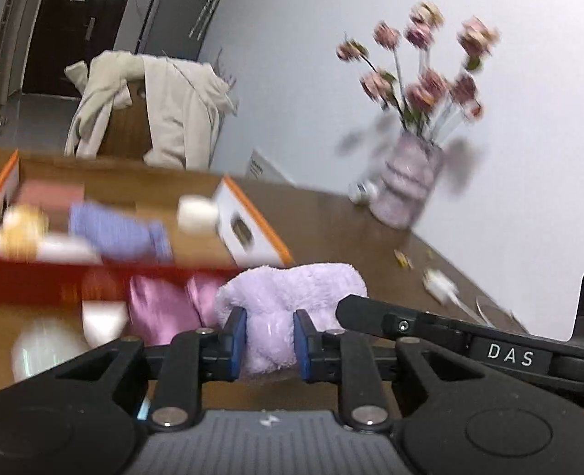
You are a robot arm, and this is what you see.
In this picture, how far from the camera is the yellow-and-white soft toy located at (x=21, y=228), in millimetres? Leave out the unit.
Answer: 248
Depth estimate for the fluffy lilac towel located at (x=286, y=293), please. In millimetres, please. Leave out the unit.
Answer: 156
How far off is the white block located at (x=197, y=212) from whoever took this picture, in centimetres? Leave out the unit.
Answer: 46.9
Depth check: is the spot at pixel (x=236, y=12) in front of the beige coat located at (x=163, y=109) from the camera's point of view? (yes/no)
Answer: No.
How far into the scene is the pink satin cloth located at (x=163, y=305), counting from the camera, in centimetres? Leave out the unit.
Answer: 27.2
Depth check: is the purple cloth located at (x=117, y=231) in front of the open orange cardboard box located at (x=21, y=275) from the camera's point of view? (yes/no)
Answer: No.
